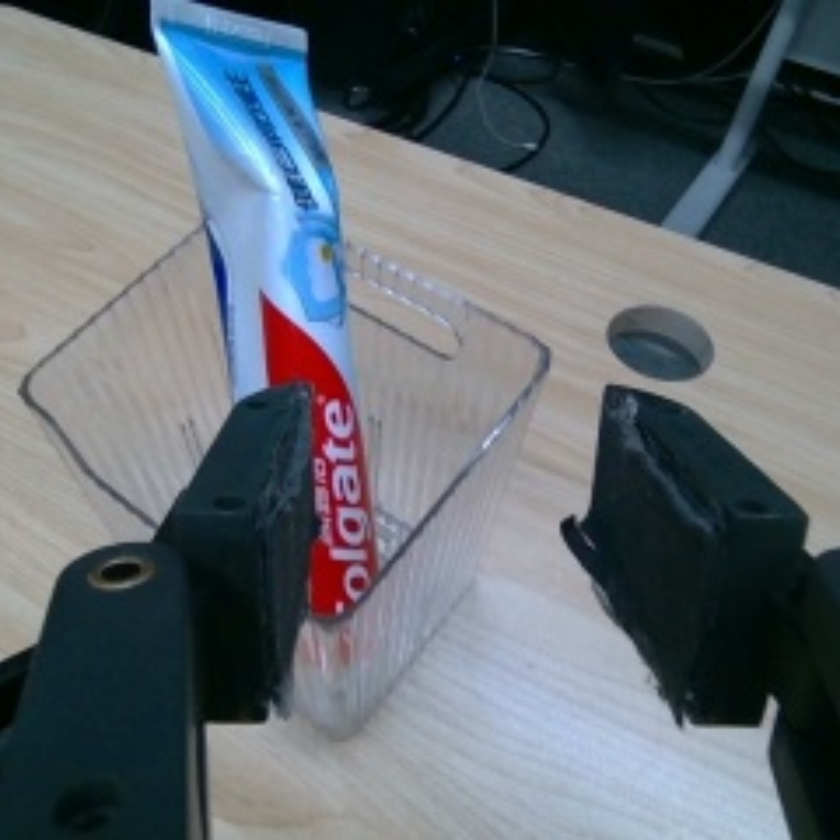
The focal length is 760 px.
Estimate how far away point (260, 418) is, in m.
0.09
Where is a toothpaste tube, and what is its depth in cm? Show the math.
Location: (232, 57)
Edges: (223, 313), (346, 286)
Size in the image = sqrt((346 - 223)^2 + (313 - 286)^2) = 126 px
Real size ≈ 3.5 cm
Distance from the camera = focal length * real size / size in the image = 760 * 3.5 / 126 = 21.1 cm
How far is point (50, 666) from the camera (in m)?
0.06
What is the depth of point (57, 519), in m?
0.29
